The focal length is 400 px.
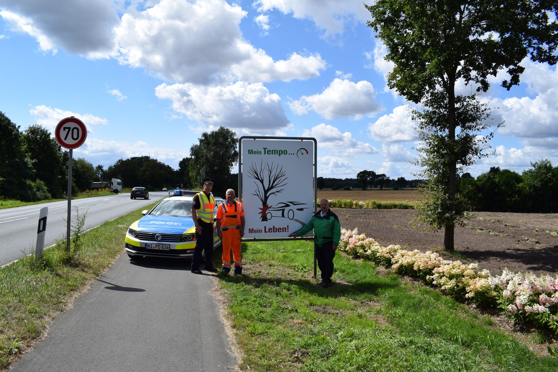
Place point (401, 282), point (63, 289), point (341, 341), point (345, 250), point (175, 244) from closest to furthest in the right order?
point (341, 341) < point (63, 289) < point (401, 282) < point (175, 244) < point (345, 250)

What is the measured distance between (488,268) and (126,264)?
790 centimetres

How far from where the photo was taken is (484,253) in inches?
418

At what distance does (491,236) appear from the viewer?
14062mm

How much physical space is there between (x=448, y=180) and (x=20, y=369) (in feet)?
35.1

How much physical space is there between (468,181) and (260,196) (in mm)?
30378

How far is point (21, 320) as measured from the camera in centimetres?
485

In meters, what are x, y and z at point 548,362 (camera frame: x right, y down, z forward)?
(2.71, 1.78, 4.07)

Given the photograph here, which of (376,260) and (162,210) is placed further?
(162,210)

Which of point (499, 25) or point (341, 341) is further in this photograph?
point (499, 25)

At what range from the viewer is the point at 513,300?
5.42 m

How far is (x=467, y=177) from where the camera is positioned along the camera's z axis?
35.6 meters

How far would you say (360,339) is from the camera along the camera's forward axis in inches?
182

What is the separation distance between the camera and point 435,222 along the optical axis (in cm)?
1133

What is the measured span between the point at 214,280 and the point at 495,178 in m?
32.1

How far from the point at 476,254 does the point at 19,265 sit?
10.3 m

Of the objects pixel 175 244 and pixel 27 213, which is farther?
pixel 27 213

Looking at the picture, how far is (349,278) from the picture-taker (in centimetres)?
830

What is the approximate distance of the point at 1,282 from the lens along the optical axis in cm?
611

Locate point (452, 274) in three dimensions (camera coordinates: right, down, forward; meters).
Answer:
(2.87, 1.46, 6.70)

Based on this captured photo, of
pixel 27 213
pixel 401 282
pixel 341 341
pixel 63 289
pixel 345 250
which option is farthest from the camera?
pixel 27 213

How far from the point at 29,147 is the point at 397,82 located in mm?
65960

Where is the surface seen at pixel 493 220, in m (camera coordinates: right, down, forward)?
(11.00, 1.76, 20.75)
